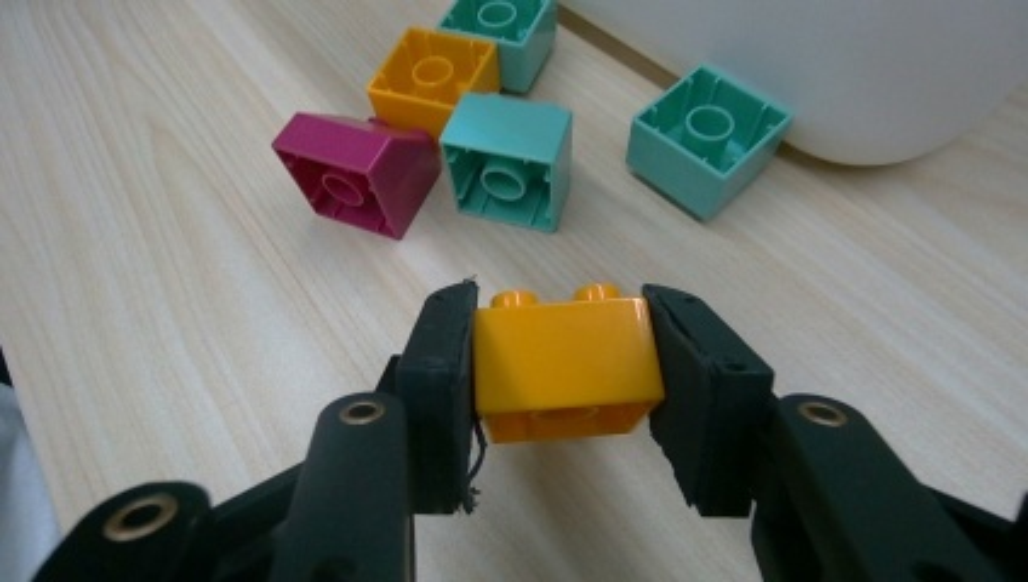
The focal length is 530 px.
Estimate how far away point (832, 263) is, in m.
0.147
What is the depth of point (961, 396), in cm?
12.7
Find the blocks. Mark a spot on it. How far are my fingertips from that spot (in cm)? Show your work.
Where the fingertips would meet: pixel (554, 321), depth ≈ 11.2 cm
Blocks: pixel (510, 156), depth ≈ 13.4 cm
Ahead = object depth - fingertip depth = 13.4 - 11.2 = 2.2 cm
Right of the fingertips ≈ -1.0 cm
Down from the fingertips ≈ -4.0 cm
Distance = √(ahead² + right² + down²) = √(2.2² + (-1.0)² + (-4.0)²) = 4.7 cm
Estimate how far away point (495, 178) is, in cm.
15.0
